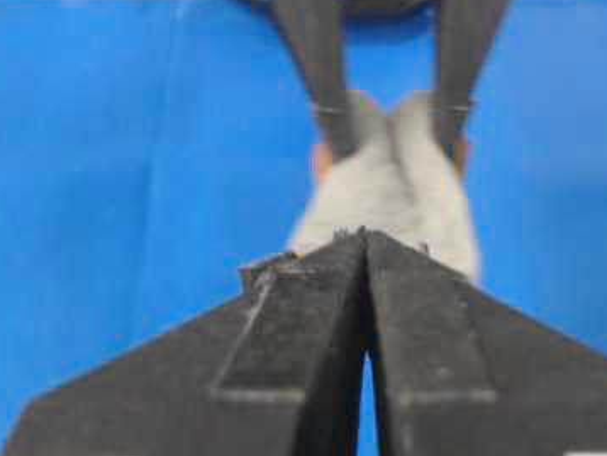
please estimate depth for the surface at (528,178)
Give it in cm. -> around 60.8 cm
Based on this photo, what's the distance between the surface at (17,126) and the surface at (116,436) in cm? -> around 60.4 cm
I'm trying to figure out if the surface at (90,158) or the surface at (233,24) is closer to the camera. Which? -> the surface at (90,158)
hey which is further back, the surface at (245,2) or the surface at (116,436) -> the surface at (245,2)
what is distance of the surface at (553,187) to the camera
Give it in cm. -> around 60.0 cm
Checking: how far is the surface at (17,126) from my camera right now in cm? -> around 65.4 cm
